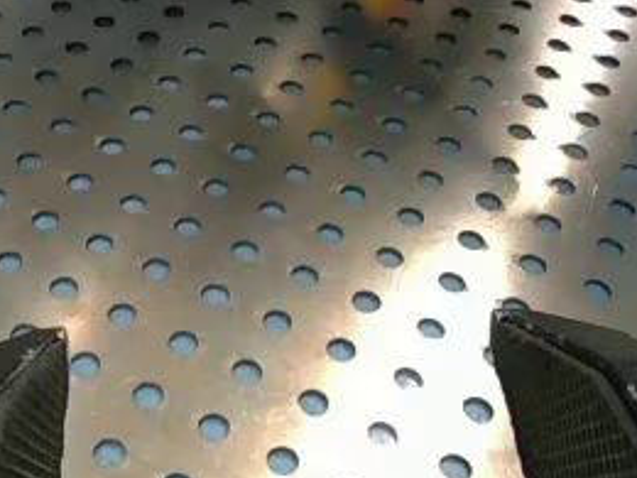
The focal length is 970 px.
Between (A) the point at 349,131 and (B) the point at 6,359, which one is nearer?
(B) the point at 6,359

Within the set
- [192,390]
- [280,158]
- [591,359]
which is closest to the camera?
[591,359]

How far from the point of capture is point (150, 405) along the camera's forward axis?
19.8 centimetres

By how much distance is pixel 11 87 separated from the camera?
0.837 feet

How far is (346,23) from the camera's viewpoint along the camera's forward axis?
11.52 inches

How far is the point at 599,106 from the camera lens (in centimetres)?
28.1

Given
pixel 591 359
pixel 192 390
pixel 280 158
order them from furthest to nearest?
pixel 280 158
pixel 192 390
pixel 591 359

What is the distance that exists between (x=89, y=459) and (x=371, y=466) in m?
0.06

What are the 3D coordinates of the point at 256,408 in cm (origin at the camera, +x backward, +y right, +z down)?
(-20.1, -1.3, 3.5)

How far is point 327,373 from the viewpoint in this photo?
21.0 cm

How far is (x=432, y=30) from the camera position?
29.6cm

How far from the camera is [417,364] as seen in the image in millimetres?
216

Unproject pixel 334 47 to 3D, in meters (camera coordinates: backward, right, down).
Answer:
(-0.285, 0.004, -0.056)

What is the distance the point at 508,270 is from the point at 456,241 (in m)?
0.01

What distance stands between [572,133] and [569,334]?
0.18 metres

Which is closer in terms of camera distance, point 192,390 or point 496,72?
point 192,390

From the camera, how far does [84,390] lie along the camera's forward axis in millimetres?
198

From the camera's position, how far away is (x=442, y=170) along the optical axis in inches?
10.08

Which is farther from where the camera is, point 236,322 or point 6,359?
point 236,322

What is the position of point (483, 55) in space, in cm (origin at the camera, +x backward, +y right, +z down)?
(-29.1, 4.8, -5.4)

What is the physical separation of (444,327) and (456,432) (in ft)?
0.09

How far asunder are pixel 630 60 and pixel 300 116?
10.5cm

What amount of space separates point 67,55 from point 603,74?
15.5 centimetres
